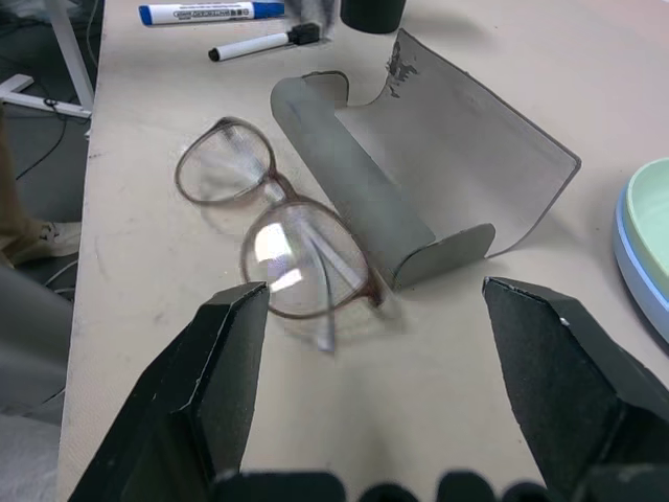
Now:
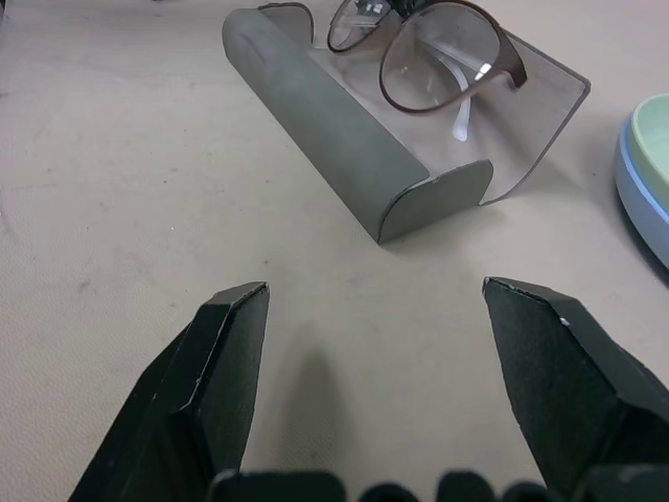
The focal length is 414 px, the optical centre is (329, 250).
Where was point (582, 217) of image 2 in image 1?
[582, 269]
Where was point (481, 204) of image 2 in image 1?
[486, 257]
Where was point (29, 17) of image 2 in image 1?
[116, 83]
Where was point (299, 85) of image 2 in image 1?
[333, 152]
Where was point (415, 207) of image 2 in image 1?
[424, 263]
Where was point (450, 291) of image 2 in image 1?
[452, 334]
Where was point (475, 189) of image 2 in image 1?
[478, 247]
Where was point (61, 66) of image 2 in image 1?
[139, 127]
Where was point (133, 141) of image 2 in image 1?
[196, 194]
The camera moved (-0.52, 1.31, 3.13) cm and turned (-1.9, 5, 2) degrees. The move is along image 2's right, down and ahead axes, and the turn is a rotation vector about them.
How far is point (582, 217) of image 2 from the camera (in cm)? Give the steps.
In image 1: (582, 269)
Lens distortion: small
With the camera's turn undone = (582, 269) rotated by (1.9, -5, -2) degrees = (535, 247)
Shift in x = 535 - 582 = -47 px
Pixels from centre = 535 - 329 = 206 px
Depth = (focal length * move right - pixels from centre * move ahead) / shift = (414 * (-0.52) - 206 * 3.13) / (-47) = (-215.28 - 644.78) / (-47) = -860.06 / (-47) = 18.3 cm
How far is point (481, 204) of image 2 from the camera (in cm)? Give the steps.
In image 1: (486, 257)
Lens distortion: small
With the camera's turn undone = (486, 257) rotated by (1.9, -5, -2) degrees = (446, 239)
Shift in x = 446 - 481 = -35 px
Pixels from centre = 446 - 329 = 117 px
Depth = (focal length * move right - pixels from centre * move ahead) / shift = (414 * (-0.52) - 117 * 3.13) / (-35) = (-215.28 - 366.21) / (-35) = -581.49 / (-35) = 16.6 cm
